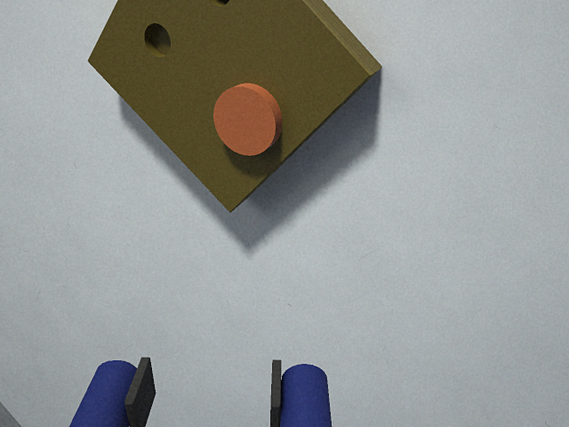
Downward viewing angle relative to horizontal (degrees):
54°
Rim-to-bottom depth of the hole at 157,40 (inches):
0.2 in
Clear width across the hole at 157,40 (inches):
0.6 in
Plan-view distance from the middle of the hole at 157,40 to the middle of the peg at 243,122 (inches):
2.3 in
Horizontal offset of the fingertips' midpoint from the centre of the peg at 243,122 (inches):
2.3 in
